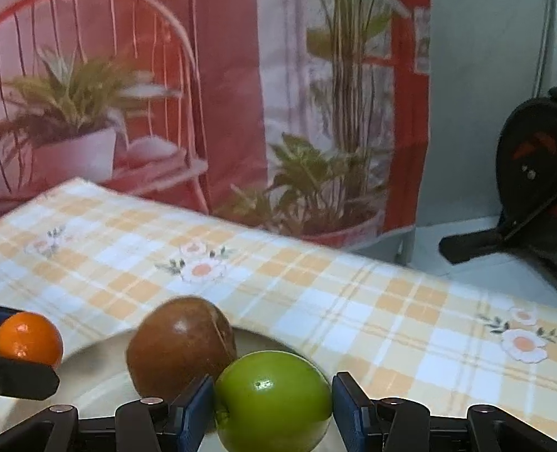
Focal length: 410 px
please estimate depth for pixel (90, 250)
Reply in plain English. That's 39.9cm.
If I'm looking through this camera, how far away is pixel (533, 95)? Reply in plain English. That's 121.8cm.
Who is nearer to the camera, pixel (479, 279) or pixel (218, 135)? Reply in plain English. Pixel (218, 135) is closest.
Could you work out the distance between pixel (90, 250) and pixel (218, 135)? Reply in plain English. About 37.6cm apart.
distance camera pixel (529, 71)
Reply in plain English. Around 118.3cm.
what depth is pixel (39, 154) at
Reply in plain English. The depth is 58.5cm.
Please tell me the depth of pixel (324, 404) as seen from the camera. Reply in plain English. Maybe 12.7cm.
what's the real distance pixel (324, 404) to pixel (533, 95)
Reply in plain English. Somewhere around 150.1cm.
